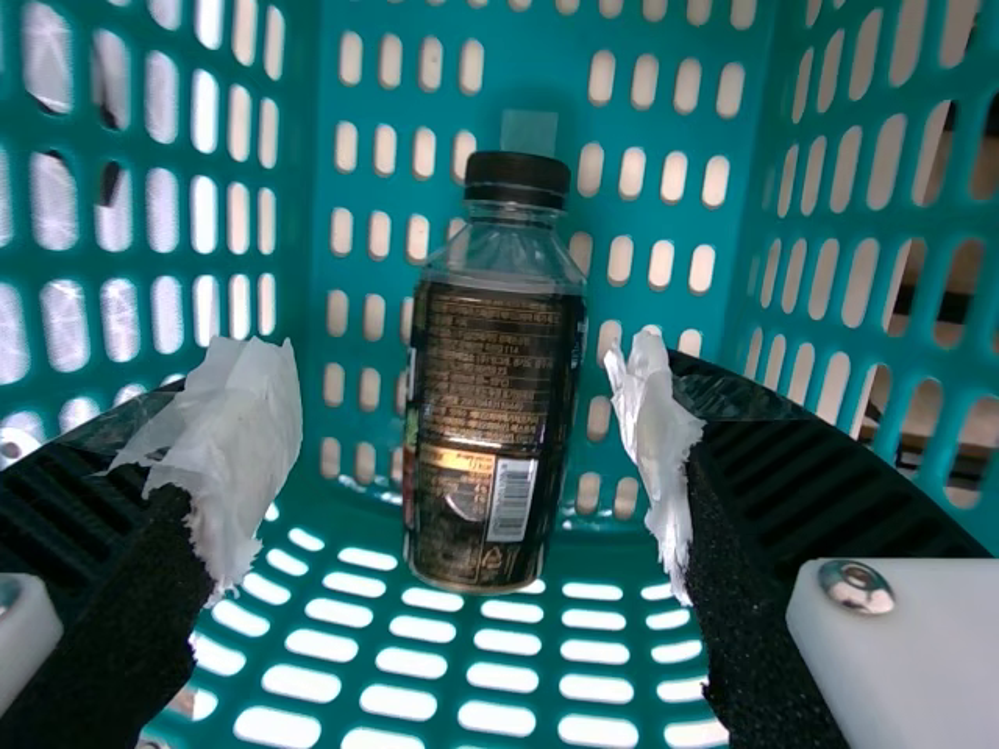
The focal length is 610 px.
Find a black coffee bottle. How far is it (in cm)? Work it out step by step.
Pixel: (490, 397)
Opposite edges: (473, 591), (515, 153)
Size in the image = sqrt((515 - 473)**2 + (591 - 153)**2) = 440 px
True size ~ 16.0 cm
Distance from the camera = focal length * true size / size in the image = 610 * 16.0 / 440 = 22.2 cm
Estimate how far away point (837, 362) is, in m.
0.189
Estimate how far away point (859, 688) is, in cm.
5.8
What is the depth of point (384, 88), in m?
0.262
